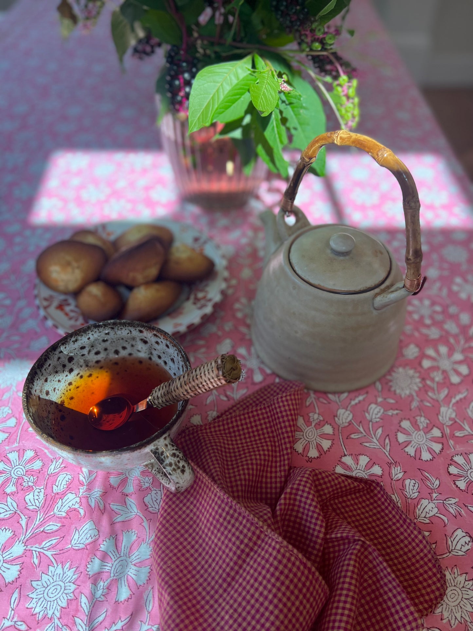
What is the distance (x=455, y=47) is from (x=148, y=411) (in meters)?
2.41

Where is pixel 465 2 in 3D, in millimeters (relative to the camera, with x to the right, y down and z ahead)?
(961, -1315, 1984)

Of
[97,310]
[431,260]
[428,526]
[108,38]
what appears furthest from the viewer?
[108,38]

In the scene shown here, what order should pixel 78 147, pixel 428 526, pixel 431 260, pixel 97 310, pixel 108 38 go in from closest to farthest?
pixel 428 526 < pixel 97 310 < pixel 431 260 < pixel 78 147 < pixel 108 38

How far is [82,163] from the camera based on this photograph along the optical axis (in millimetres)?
917

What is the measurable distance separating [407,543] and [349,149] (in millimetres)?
765

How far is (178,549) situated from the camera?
412 mm

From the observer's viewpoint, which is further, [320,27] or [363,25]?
[363,25]

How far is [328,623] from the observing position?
14.4 inches

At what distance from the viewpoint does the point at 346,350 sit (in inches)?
20.3

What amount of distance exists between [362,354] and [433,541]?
19 centimetres

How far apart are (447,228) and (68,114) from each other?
817 millimetres

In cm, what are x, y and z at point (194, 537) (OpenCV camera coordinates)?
(-4, 20, 42)

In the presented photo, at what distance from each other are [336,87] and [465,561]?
51 centimetres

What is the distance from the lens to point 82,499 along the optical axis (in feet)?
1.56

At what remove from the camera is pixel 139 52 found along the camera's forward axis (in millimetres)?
639

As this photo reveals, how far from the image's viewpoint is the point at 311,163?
496 mm

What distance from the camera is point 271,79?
463 mm

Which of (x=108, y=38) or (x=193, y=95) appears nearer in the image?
(x=193, y=95)

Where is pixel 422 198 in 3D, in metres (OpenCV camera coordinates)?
(0.33, -0.21, 0.85)

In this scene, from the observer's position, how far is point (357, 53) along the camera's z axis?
1.14m

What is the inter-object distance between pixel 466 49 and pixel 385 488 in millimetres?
2362

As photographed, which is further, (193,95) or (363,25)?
(363,25)
